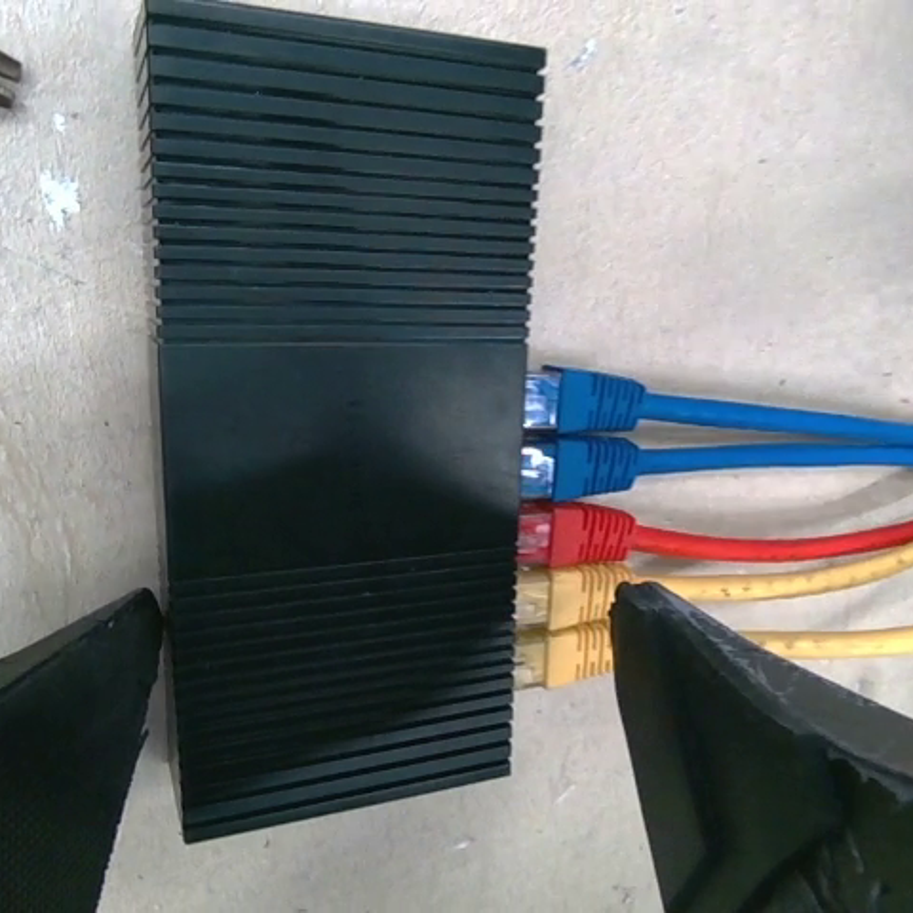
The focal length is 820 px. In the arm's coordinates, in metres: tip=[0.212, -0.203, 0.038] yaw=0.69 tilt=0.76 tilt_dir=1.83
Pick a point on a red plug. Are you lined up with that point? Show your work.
Red plug: pixel (573, 533)
Where the gripper would land, going straight down: (393, 593)
Error right in the image ≈ 0.043 m
Error up in the image ≈ 0.005 m
Image right, in the arm's axes = (cos(yaw), sin(yaw)) = (cos(0.69), sin(0.69)) = (0.771, 0.637)
Image up, in the arm's axes = (-sin(yaw), cos(yaw)) = (-0.637, 0.771)
Move = error right × image right + error up × image up = 0.043 × (0.771, 0.637) + 0.005 × (-0.637, 0.771) = (0.030, 0.031) m
Goal = tip + move = (0.212, -0.203) + (0.030, 0.031) = (0.242, -0.172) m
Distance to move = √(0.030² + 0.031²) = 0.043 m
Lined up (within 0.02 m)? 0.043 ≥ 0.02, so no
